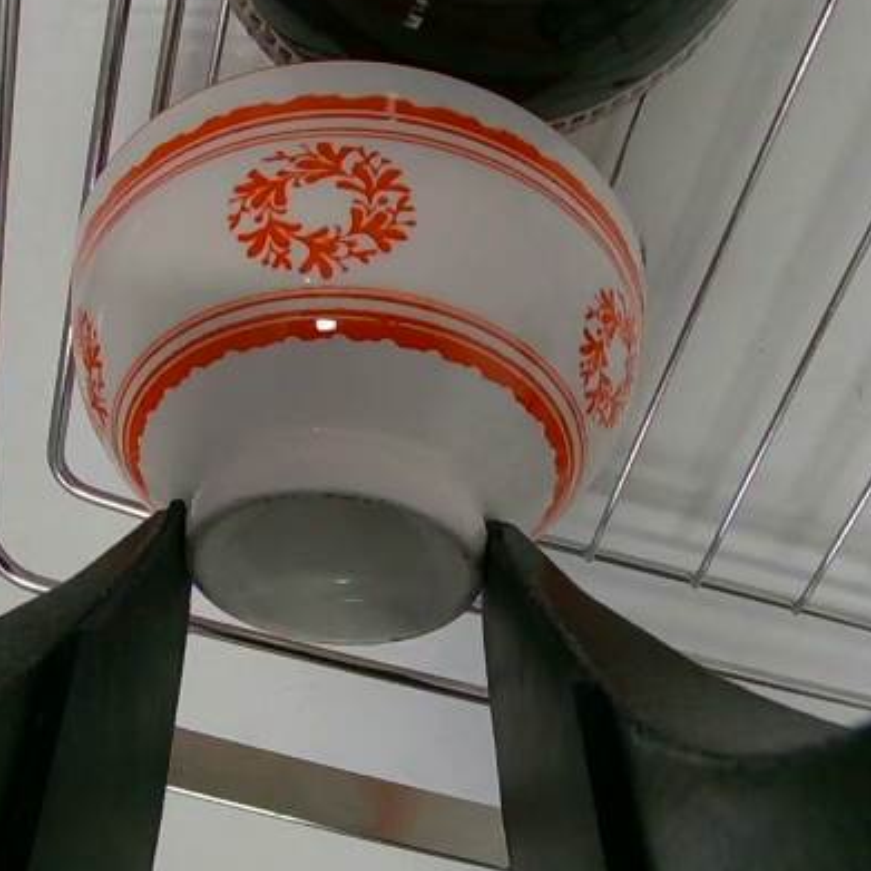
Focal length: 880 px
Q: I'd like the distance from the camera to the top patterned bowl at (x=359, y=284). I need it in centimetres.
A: 12.8 centimetres.
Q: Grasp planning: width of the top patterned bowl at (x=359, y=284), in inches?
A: 3.8 inches.
